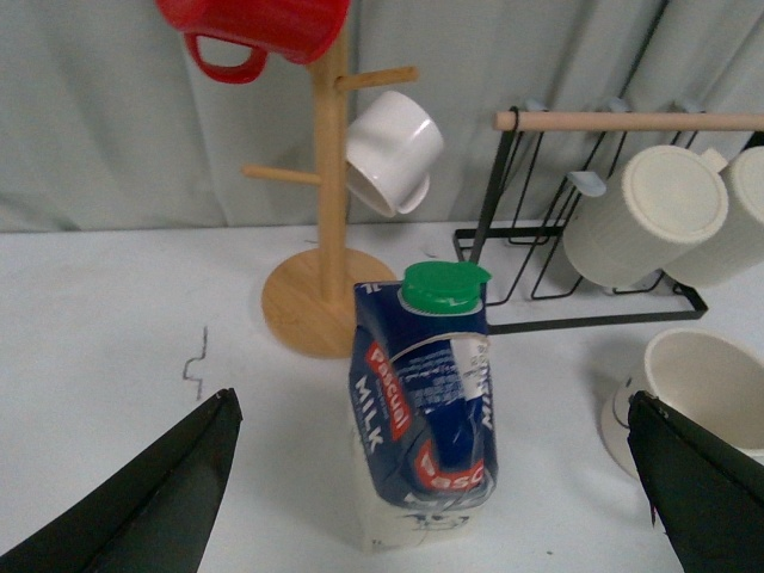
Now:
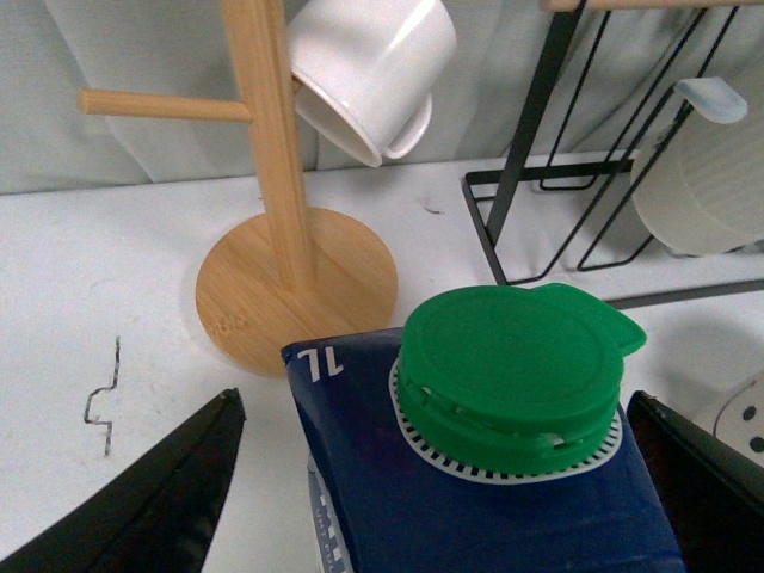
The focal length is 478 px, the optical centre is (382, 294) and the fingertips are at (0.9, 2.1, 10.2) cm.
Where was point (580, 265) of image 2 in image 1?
[533, 295]
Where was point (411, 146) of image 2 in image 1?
[415, 206]
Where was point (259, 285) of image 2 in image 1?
[306, 297]
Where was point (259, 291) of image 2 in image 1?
[306, 301]
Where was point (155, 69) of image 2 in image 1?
[253, 151]
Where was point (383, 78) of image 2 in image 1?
[399, 163]
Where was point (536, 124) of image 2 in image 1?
[497, 199]
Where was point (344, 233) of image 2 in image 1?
[366, 266]
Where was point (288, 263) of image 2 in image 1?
[329, 281]
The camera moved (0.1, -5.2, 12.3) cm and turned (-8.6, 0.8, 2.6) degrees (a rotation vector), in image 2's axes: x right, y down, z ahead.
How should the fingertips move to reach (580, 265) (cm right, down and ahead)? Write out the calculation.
In image 1: (533, 295)
Lens distortion: small
With the camera's turn undone = (533, 295) rotated by (8.6, -0.8, -2.6) degrees = (526, 216)
Disparity in x = 526 - 580 = -54 px
Pixels from centre = 526 - 382 = 144 px
Depth = (focal length * move right - pixels from centre * move ahead) / disparity = (478 * 0.1 - 144 * 12.3) / (-54) = (47.8 - 1771.2) / (-54) = -1723.4 / (-54) = 31.9 cm
Right of the camera = (x - centre x) * depth / focal length = (580 - 382) * 31.9 / 478 = 13.2 cm
Down from the camera = (y - centre y) * depth / focal length = (265 - 294) * 31.9 / 478 = -1.9 cm
From the fingertips = (right, down, depth) - fingertips = (13.2, -1.9, 31.9) - (0.9, 2.1, 10.2) = (12.3, -4.0, 21.7) cm
Between the fingers? no
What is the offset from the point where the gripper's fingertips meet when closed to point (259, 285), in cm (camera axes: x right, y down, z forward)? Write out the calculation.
In image 1: (306, 297)
Lens distortion: small
With the camera's turn undone = (306, 297) rotated by (8.6, -0.8, -2.6) degrees = (297, 228)
Disparity in y = 228 - 285 = -57 px
Pixels from centre = 228 - 294 = -66 px
Depth = (focal length * move down - pixels from centre * move ahead) / disparity = (478 * (-5.2) - (-66) * 12.3) / (-57) = (-2485.6 - (-811.8)) / (-57) = -1673.8 / (-57) = 29.4 cm
Right of the camera = (x - centre x) * depth / focal length = (259 - 382) * 29.4 / 478 = -7.6 cm
Down from the camera = (y - centre y) * depth / focal length = (285 - 294) * 29.4 / 478 = -0.6 cm
From the fingertips = (right, down, depth) - fingertips = (-7.6, -0.6, 29.4) - (0.9, 2.1, 10.2) = (-8.5, -2.7, 19.2) cm
Between the fingers? no
